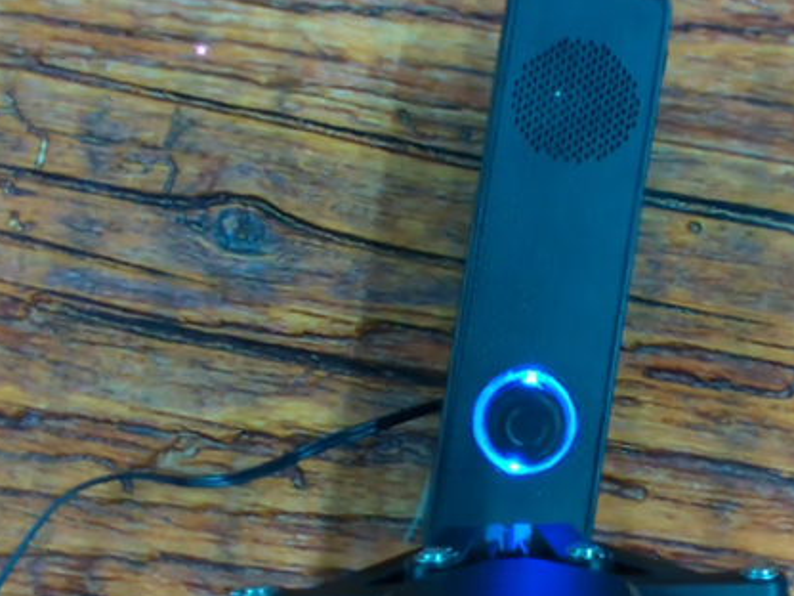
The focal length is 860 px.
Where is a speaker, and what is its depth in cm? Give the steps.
Position in the image: (586, 27)
Opposite edges: (468, 254), (628, 279)
Size in the image = sqrt((628 - 468)^2 + (279 - 254)^2) = 162 px
Physical size ≈ 5.8 cm
Distance = focal length * physical size / size in the image = 860 * 5.8 / 162 = 30.8 cm
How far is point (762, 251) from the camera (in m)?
0.358
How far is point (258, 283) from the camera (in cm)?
36.6
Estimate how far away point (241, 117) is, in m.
0.368
